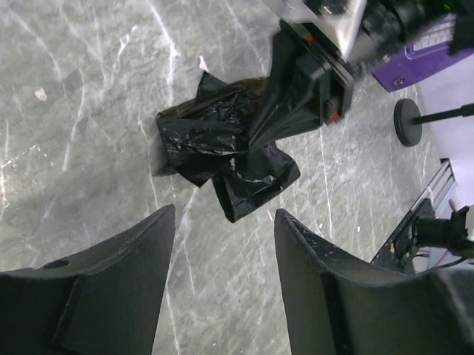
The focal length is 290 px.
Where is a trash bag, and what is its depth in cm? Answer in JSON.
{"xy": [203, 131], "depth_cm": 28.6}
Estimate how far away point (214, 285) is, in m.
0.341
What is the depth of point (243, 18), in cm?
39.4
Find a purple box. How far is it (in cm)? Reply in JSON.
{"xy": [425, 58], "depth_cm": 52.2}
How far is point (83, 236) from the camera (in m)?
0.264
